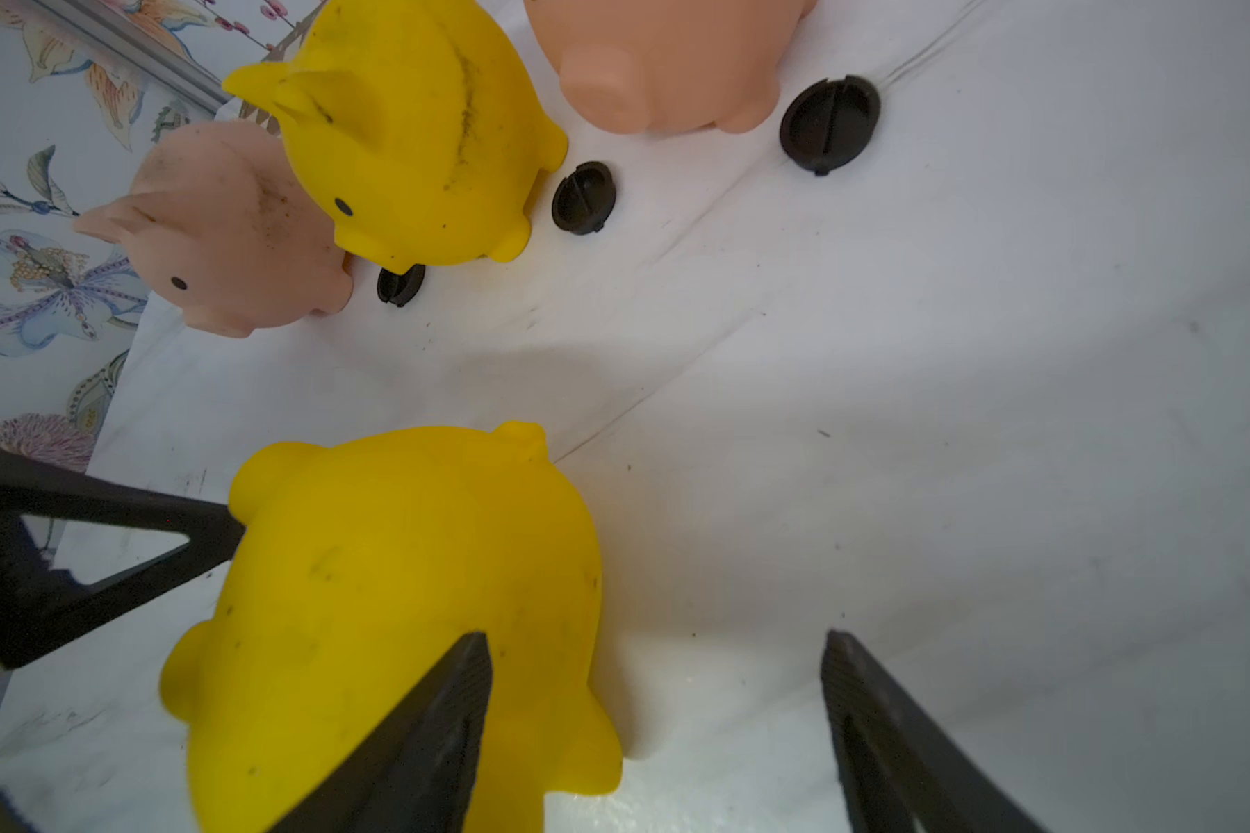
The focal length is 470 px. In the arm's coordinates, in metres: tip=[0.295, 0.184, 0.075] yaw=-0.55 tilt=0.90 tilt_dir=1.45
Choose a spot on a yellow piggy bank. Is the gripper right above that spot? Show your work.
Yellow piggy bank: at (419, 535)
Spot straight below the gripper: (748, 631)
Offset right in the picture ≈ -0.055 m
Offset up in the picture ≈ 0.023 m
Picture right, in the arm's axes = (cos(yaw), sin(yaw)) = (cos(-0.55), sin(-0.55)) = (0.853, -0.523)
Picture up, in the arm's axes = (-sin(yaw), cos(yaw)) = (0.523, 0.853)
Move = offset right × picture right + offset up × picture up = -0.055 × (0.853, -0.523) + 0.023 × (0.523, 0.853) = (-0.035, 0.048) m
Goal = tip + move = (0.295, 0.184) + (-0.035, 0.048) = (0.260, 0.232) m
Distance to move = √((-0.035)² + 0.048²) = 0.059 m
Lined up (within 0.02 m)? 0.059 ≥ 0.02, so no
